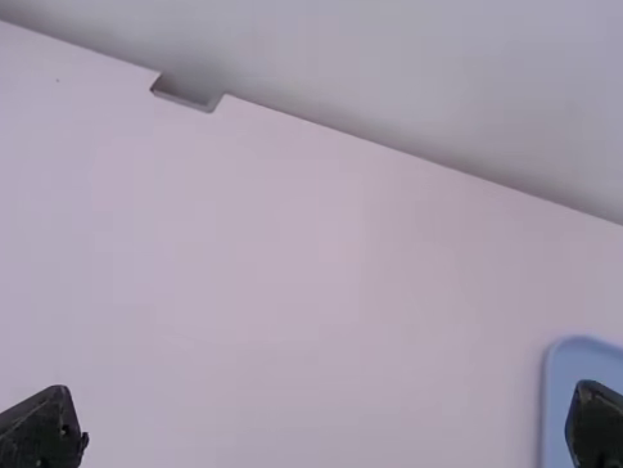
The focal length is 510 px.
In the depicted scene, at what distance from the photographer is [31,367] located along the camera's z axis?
327mm

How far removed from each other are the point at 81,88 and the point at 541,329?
0.455 m

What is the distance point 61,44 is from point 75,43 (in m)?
0.038

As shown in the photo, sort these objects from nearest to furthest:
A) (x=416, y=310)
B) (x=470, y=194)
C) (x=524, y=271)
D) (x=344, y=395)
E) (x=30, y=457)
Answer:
(x=30, y=457)
(x=344, y=395)
(x=416, y=310)
(x=524, y=271)
(x=470, y=194)

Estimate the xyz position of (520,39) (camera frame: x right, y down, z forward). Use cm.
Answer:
(16.3, -15.2, 38.5)

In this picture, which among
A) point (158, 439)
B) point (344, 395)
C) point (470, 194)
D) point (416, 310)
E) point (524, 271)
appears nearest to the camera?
point (158, 439)

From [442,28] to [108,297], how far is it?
0.328 m

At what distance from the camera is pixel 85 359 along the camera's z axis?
0.334 metres

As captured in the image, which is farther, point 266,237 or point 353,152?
point 353,152

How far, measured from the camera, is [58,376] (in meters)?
0.326

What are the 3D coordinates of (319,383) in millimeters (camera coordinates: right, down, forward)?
(5, 103, 348)

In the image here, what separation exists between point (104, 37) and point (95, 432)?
38.7cm

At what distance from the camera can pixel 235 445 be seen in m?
0.319

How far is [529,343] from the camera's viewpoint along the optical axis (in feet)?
1.277

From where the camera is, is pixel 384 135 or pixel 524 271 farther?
pixel 384 135

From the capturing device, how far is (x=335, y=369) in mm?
356

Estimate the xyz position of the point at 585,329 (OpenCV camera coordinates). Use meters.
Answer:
(0.222, 0.078, 0.403)

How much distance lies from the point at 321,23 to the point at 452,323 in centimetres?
27.1

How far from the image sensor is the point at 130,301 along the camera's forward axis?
1.182 ft

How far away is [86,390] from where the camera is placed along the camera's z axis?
1.063 feet

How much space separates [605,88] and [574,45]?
47mm

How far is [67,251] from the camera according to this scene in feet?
1.228

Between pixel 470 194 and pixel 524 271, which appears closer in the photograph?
pixel 524 271
